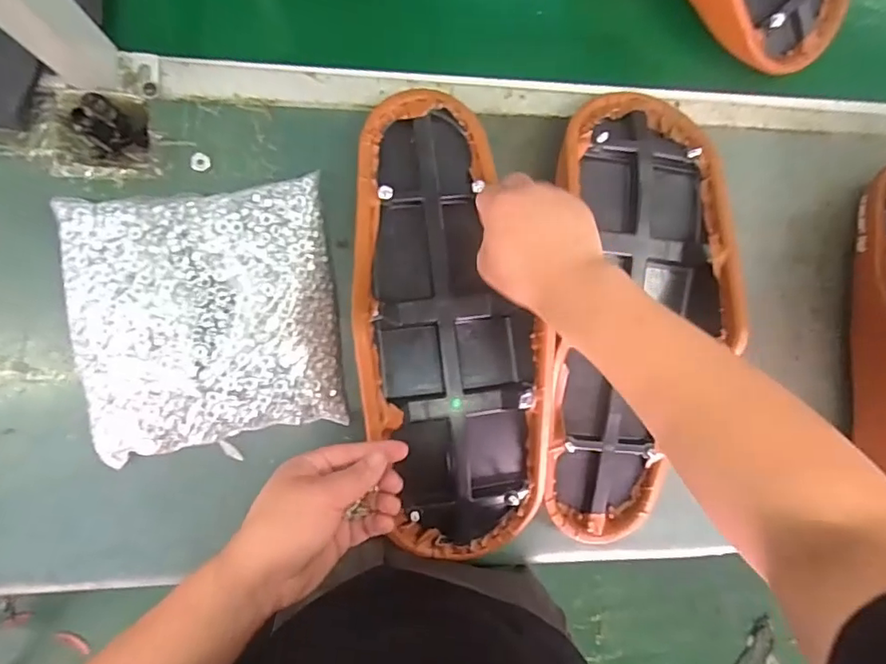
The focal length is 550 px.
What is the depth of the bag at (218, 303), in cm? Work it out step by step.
Edge pixels: (184, 196), (220, 446)
Actual span ≈ 24.7 cm
Apparent span = √((220 − 184)² + (446 − 196)²) = 253 px
Depth = focal length × actual span ÷ apparent span = 550 × 24.7 ÷ 253 = 53.7 cm
